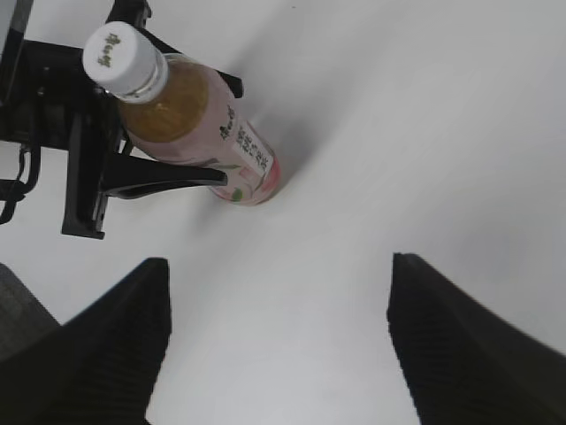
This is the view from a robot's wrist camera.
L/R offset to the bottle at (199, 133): Left by 3.9 cm.
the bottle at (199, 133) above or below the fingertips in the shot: Above.
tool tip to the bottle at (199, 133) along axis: 11.7 cm.
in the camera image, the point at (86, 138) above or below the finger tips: Above.
